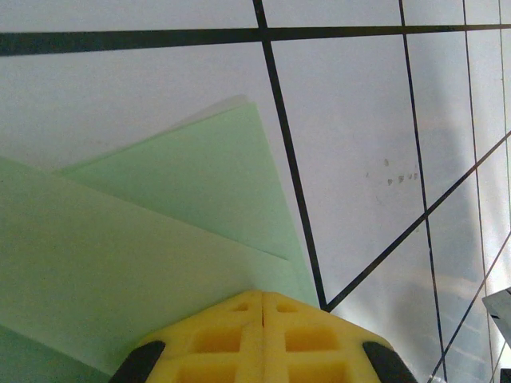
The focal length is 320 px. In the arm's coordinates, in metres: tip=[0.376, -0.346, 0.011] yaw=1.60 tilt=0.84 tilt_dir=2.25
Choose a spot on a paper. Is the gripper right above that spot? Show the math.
Paper: at (206, 175)
Where the gripper would land: (251, 305)
Error right in the picture ≈ -0.017 m
Error up in the picture ≈ 0.040 m
Picture right, in the arm's axes = (cos(yaw), sin(yaw)) = (cos(1.60), sin(1.60)) = (-0.029, 1.000)
Picture up, in the arm's axes = (-sin(yaw), cos(yaw)) = (-1.000, -0.029)
Move = error right * picture right + error up * picture up = -0.017 * (-0.029, 1.000) + 0.040 * (-1.000, -0.029) = (-0.040, -0.018) m
New position = tip + move = (0.376, -0.346) + (-0.040, -0.018) = (0.336, -0.364) m
Distance to move = sqrt((-0.040)^2 + (-0.018)^2) = 0.044 m
Lined up (within 0.02 m)? 0.044 >= 0.02, so no
